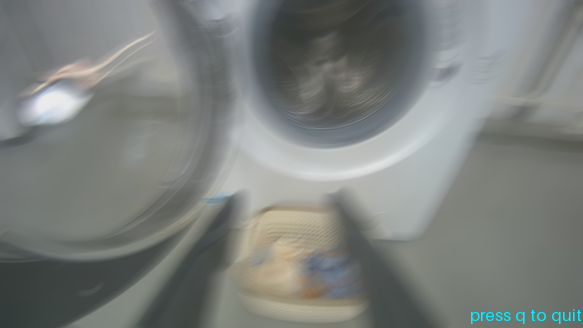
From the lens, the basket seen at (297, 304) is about 38.4 centimeters away.
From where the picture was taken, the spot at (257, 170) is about 54.1 centimeters away.
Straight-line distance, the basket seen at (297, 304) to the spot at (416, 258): 39.2 centimeters.
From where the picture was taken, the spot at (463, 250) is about 61.3 centimeters away.
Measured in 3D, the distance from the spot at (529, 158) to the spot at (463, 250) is 87.3 centimeters.
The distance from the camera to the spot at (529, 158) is 105.3 centimeters.
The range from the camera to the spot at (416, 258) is 59.6 centimeters.
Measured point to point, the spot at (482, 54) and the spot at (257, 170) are 48.6 centimeters apart.
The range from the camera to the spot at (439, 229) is 67.9 centimeters.
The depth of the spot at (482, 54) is 36.7 centimeters.
